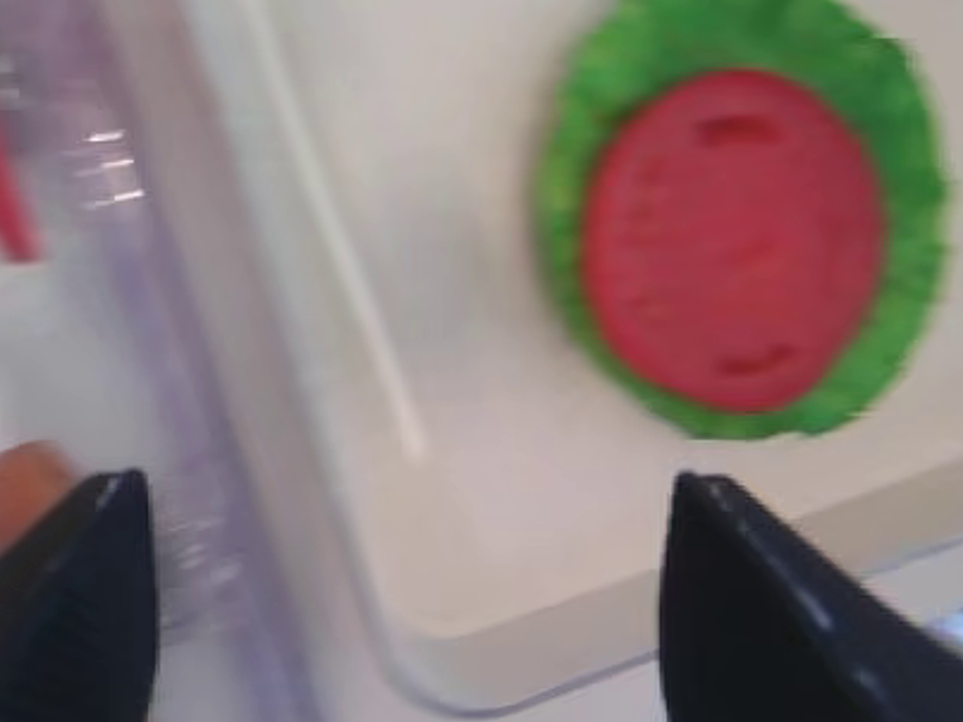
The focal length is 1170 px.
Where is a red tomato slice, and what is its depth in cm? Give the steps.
Position in the image: (732, 216)
Edge pixels: (681, 396), (786, 80)
Apparent size = √((786 − 681)² + (396 − 80)²) = 333 px
Real size ≈ 8.3 cm
Distance from the camera = focal length × real size ÷ apparent size = 1170 × 8.3 ÷ 333 = 29.2 cm
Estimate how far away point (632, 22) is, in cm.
28.3
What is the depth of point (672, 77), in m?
0.289
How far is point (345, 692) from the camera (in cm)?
29.3
